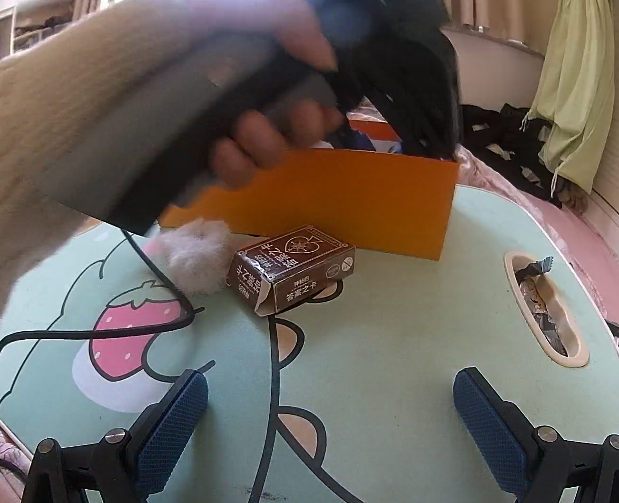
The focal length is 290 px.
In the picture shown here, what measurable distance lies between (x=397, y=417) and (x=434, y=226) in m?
0.120

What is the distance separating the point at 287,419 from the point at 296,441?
10 millimetres

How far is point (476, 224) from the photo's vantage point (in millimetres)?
222

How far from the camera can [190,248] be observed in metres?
0.169

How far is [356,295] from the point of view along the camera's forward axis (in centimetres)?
15.7

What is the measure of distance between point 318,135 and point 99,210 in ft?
0.293

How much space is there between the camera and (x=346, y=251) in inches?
6.34

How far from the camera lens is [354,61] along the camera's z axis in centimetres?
9.9

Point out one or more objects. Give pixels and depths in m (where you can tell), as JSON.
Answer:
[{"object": "green table", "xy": [402, 346], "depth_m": 0.126}, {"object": "orange box", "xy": [354, 203], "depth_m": 0.181}, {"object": "grey pompom", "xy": [195, 260], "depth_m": 0.163}, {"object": "black cable", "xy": [93, 331]}, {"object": "brown card box", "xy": [292, 267], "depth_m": 0.147}]

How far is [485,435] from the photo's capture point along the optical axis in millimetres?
66

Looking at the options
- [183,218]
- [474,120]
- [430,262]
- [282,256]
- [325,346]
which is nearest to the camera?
[325,346]

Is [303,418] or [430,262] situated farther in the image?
[430,262]

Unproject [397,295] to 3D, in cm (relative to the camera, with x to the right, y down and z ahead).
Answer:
(4.9, 2.4, 15.5)

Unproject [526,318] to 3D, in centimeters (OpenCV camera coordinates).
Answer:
(12.2, 3.4, 12.9)

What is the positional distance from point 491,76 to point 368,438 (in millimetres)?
1483

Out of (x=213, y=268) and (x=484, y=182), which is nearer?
(x=213, y=268)

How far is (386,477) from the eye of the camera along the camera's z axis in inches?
2.99

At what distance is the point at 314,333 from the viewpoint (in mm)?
136
